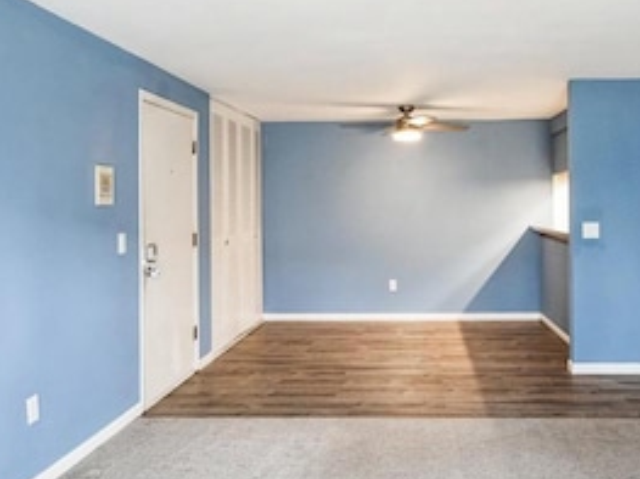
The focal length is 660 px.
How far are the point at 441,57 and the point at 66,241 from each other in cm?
235

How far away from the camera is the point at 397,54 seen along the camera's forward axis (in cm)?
392

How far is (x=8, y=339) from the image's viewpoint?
3007 mm

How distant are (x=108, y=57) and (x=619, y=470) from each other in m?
3.42

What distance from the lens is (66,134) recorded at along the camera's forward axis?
3.37 metres

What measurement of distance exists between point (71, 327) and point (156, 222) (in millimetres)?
1127

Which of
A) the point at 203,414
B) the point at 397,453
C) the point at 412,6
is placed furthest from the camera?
the point at 203,414

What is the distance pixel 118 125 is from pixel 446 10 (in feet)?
6.55

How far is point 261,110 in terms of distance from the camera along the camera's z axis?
21.2 ft

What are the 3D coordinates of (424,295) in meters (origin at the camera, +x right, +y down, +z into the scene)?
(1.18, 0.60, 7.24)

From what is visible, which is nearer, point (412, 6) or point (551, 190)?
point (412, 6)

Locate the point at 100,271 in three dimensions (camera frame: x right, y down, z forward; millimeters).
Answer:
(-1168, 158, 3775)

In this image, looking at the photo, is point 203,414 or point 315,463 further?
point 203,414

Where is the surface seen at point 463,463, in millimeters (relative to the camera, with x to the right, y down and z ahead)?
(734, 1108, 3344)

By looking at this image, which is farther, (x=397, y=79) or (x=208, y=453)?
(x=397, y=79)

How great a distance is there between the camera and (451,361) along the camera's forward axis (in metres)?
5.45

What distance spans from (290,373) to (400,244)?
8.11ft

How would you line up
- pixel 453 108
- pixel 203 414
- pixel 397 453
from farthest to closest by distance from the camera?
pixel 453 108
pixel 203 414
pixel 397 453

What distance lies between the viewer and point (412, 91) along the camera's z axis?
5.17m

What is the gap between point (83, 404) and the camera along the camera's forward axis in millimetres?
3650

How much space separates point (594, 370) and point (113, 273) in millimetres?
3464

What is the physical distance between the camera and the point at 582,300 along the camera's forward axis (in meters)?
4.89

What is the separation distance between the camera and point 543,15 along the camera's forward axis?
308cm
